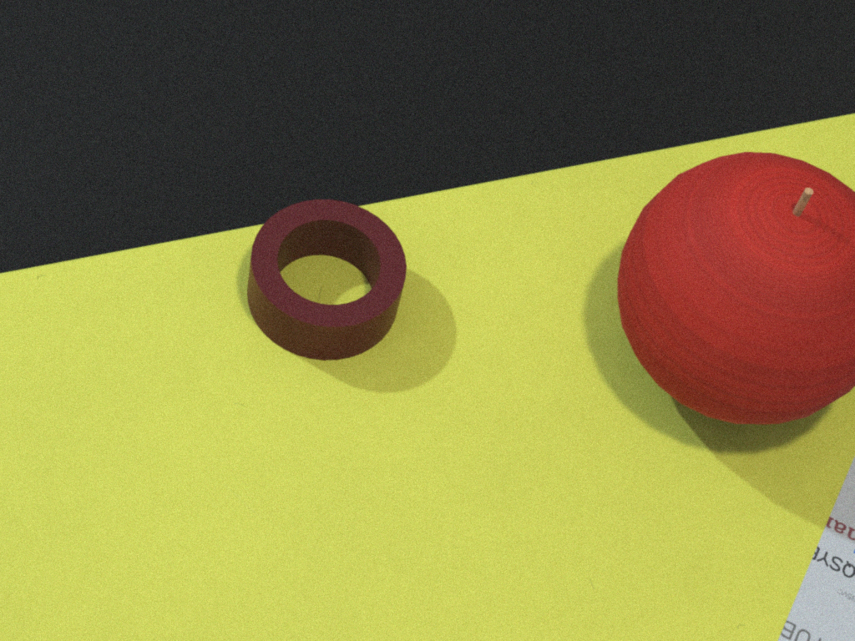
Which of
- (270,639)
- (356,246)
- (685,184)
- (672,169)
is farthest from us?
(672,169)

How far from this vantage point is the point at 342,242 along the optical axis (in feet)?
1.745

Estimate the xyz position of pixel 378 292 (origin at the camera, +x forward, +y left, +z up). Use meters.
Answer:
(0.511, 0.015, 0.009)

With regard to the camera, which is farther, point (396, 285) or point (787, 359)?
point (396, 285)

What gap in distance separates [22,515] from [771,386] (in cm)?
21.6

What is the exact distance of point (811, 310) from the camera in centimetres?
47.0

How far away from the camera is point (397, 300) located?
513mm

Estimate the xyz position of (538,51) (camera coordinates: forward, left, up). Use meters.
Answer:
(1.773, -0.117, 0.286)

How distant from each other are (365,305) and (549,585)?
0.329 ft

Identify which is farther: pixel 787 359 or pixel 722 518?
pixel 722 518

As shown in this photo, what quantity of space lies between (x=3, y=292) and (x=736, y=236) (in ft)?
0.727

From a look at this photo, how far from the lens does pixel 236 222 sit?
1.590 m

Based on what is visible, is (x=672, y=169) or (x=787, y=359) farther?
(x=672, y=169)

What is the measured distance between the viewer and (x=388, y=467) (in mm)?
500

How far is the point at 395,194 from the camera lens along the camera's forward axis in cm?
163.8

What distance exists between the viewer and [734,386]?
481 millimetres

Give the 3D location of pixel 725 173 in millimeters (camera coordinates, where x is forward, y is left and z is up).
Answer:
(490, -88, 43)

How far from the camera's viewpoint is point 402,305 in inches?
20.98

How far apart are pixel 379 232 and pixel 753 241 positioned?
0.390 ft

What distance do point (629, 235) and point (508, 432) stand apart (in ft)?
0.232

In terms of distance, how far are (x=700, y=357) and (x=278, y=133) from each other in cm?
121.5

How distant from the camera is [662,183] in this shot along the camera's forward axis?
57.8 cm

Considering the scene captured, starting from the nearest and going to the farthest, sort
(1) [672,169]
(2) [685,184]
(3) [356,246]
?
(2) [685,184] < (3) [356,246] < (1) [672,169]
